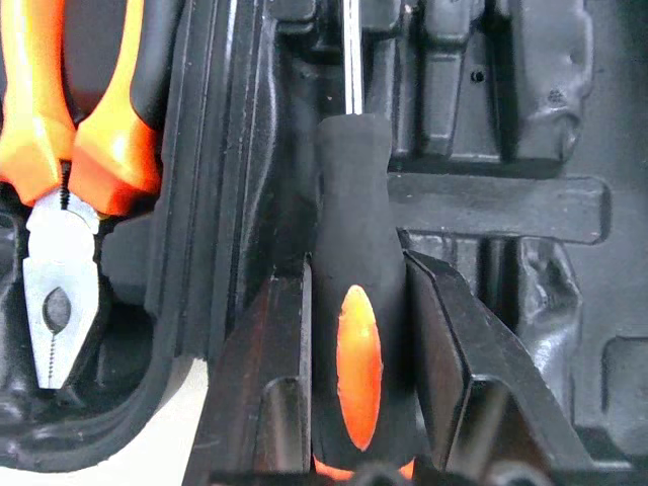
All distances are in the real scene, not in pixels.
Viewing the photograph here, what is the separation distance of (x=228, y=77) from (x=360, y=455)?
0.090 m

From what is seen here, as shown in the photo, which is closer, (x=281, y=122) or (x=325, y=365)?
(x=325, y=365)

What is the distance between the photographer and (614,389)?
10.4 centimetres

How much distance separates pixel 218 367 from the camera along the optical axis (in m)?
0.060

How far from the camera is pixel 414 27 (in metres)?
0.107

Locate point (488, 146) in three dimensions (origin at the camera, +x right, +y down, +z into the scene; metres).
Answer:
(0.044, -0.027, 0.108)

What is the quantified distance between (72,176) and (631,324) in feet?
0.501

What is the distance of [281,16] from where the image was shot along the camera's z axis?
105mm

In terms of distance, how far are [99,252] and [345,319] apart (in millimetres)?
71

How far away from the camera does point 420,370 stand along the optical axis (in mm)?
75

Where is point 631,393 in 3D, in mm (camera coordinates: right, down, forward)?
(80, 38, 104)

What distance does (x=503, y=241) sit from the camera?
0.349 feet

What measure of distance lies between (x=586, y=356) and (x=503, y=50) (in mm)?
84

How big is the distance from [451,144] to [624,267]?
5.8cm

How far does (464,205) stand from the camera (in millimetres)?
111

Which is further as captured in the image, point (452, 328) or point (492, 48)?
point (492, 48)

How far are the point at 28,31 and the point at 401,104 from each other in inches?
4.05

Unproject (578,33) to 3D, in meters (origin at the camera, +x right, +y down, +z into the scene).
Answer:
(0.065, -0.055, 0.102)

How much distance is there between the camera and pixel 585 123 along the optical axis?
11.2 cm

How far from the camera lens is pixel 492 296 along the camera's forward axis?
0.105 metres

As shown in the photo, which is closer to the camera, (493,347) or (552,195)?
(493,347)
